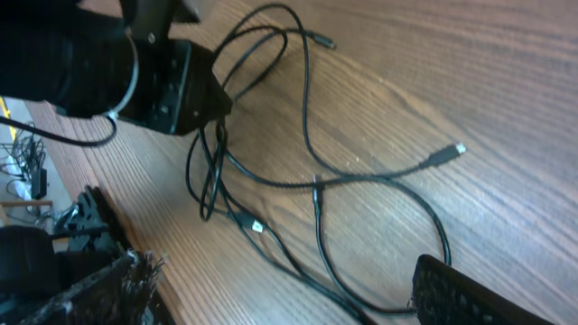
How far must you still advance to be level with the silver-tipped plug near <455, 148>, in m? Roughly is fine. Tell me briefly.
Approximately 0.18 m.

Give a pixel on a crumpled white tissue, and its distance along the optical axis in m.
I can't see the crumpled white tissue here.

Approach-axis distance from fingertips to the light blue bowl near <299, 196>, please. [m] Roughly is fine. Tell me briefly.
This image doesn't seem to have a light blue bowl in it.

